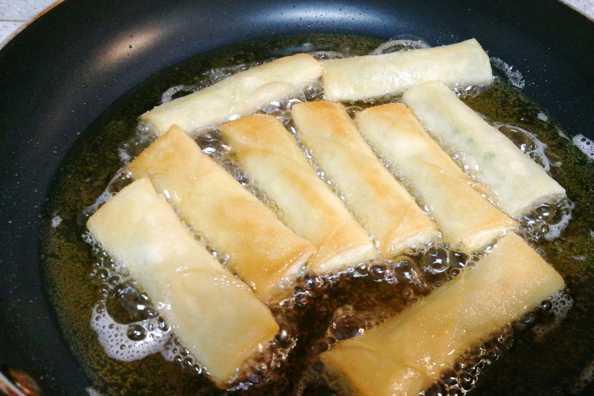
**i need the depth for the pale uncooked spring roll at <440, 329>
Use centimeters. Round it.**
Roughly 31 cm

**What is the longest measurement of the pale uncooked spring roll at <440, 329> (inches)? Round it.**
Roughly 4 in

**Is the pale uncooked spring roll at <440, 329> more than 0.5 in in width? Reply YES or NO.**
YES

